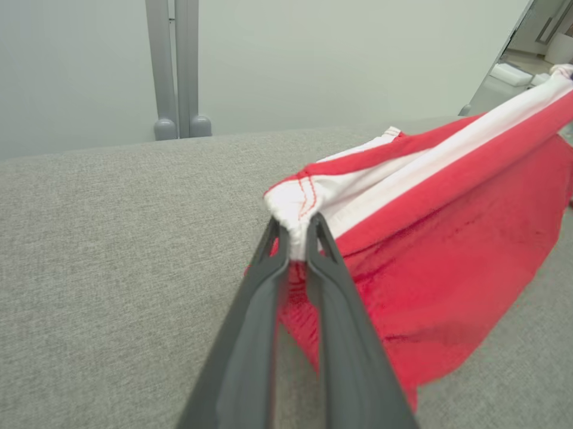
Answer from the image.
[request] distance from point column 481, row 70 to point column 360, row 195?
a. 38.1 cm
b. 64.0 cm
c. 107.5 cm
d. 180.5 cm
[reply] c
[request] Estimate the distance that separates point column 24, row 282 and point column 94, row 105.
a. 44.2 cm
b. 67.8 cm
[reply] a
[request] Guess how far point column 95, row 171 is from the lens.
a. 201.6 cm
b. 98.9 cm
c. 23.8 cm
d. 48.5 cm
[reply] c
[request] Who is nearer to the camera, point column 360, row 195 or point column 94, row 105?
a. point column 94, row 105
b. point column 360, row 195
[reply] b
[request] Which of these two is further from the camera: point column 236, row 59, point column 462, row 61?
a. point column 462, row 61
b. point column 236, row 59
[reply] a
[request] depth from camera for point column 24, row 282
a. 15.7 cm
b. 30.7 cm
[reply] a
